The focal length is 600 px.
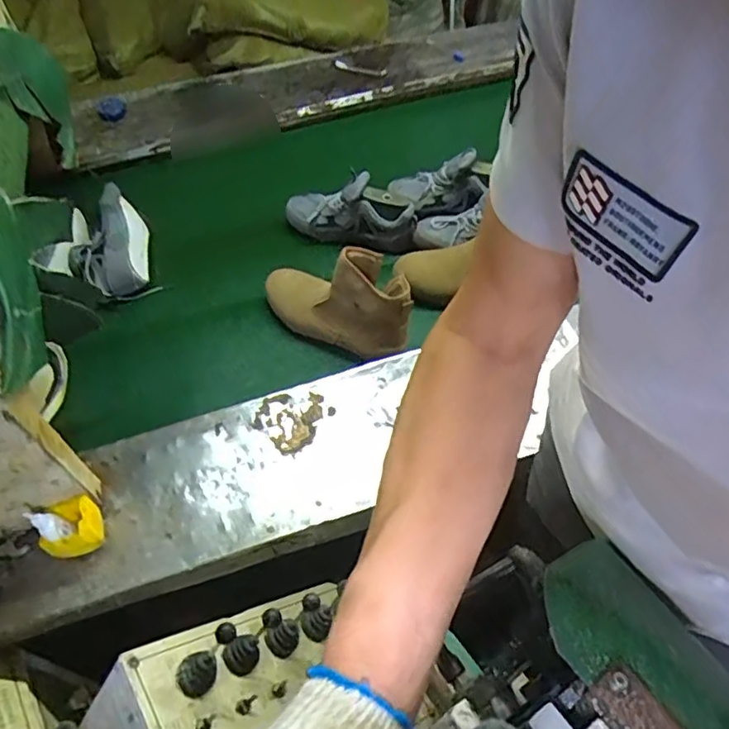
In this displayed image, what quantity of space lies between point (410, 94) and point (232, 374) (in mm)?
832

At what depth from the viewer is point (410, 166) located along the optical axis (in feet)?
4.978

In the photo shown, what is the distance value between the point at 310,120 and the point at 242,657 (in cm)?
114.1

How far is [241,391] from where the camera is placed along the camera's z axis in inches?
40.41

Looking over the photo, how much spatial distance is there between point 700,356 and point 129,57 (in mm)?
2216

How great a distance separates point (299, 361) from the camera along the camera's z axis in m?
1.048

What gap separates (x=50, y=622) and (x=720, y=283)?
0.826 meters

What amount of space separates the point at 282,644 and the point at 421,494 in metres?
0.437

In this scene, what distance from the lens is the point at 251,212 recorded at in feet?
4.737

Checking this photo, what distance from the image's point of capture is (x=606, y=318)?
0.302 metres

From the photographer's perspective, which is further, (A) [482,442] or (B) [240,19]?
(B) [240,19]

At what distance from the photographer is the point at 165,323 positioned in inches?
42.68

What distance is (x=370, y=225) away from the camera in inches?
44.96

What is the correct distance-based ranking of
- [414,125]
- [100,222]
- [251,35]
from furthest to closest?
[251,35], [414,125], [100,222]

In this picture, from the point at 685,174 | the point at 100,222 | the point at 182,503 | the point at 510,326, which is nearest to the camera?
the point at 685,174

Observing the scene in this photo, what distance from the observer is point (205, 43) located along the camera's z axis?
201.3 centimetres

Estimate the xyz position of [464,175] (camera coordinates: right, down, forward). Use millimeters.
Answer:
(190, -361, 1142)

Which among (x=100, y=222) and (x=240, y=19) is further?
(x=240, y=19)

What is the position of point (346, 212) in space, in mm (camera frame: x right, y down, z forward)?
(-34, -290, 1135)

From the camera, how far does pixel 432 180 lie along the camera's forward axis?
117.5 cm

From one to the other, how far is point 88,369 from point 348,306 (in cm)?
45.9

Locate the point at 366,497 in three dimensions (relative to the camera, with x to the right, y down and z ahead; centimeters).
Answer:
(0.3, 18.5, 82.6)

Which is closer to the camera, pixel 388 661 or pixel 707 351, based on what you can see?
pixel 707 351
